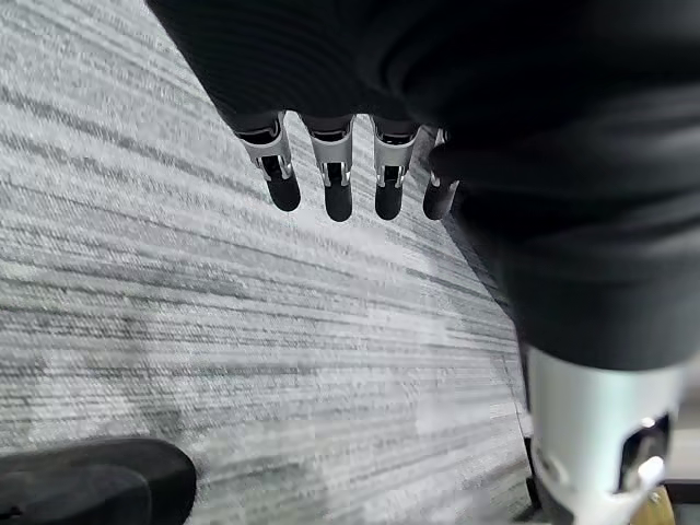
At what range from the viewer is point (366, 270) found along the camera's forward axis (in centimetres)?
55.5

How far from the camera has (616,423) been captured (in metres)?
0.070

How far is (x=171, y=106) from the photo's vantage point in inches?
14.90

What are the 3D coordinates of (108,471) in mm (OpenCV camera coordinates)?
(-169, 129, 232)

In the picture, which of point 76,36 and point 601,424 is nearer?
point 601,424

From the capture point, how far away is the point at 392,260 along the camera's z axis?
0.617 metres

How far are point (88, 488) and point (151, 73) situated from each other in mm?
393

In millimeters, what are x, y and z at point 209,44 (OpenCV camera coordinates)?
(-31, -50, 72)

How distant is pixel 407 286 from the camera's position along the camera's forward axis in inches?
24.84

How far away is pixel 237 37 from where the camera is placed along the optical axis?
7.0 cm

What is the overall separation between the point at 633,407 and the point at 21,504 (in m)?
0.287

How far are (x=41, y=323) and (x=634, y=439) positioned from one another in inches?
13.31

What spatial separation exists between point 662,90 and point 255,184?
17.29 inches

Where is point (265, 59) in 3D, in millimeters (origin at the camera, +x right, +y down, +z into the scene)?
(-20, -48, 74)

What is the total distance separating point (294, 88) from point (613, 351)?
0.087 metres

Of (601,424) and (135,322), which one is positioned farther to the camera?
(135,322)

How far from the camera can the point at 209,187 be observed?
38.4cm

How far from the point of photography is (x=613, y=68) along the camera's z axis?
42 mm

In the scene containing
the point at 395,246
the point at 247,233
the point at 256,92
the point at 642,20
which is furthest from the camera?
the point at 395,246

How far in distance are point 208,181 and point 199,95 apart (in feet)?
0.372

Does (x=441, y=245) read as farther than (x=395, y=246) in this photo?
Yes

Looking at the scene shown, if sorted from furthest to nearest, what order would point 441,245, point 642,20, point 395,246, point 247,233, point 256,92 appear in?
1. point 441,245
2. point 395,246
3. point 247,233
4. point 256,92
5. point 642,20

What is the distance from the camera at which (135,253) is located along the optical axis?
309 millimetres
